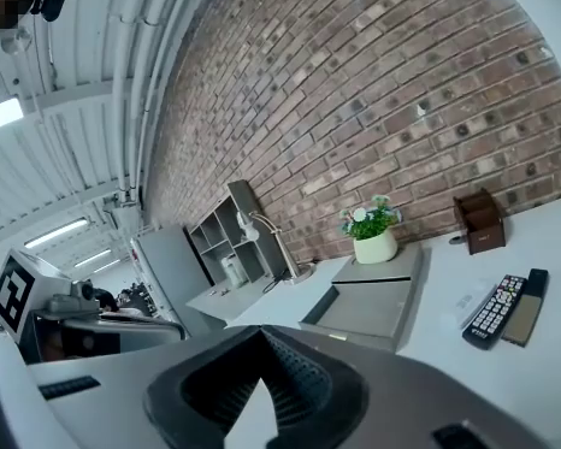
- Work out how far the spot at 196,285 is from the spot at 379,246. [cm] Use a full sentence.
- A straight line from the spot at 196,285 to the spot at 379,246 would be 186.9 cm long.
- Which is further off, the spot at 153,237 or the spot at 379,246? Use a full sentence.
- For the spot at 153,237 versus the spot at 379,246, the deeper object is the spot at 153,237.
- dist the spot at 361,279 to the spot at 283,199 in cm? Use a full sentence.
- The spot at 283,199 lies at a distance from the spot at 361,279 of about 57.6 cm.
- Of the spot at 196,285 and the spot at 283,199, which has the smaller depth? Use a full sentence.
- Between the spot at 196,285 and the spot at 283,199, the one that comes first in depth is the spot at 283,199.
- Which is farther from the spot the photo was taken from, the spot at 219,164 or the spot at 361,279? Use a full sentence.
- Between the spot at 361,279 and the spot at 219,164, the one that lies farther from the camera is the spot at 219,164.
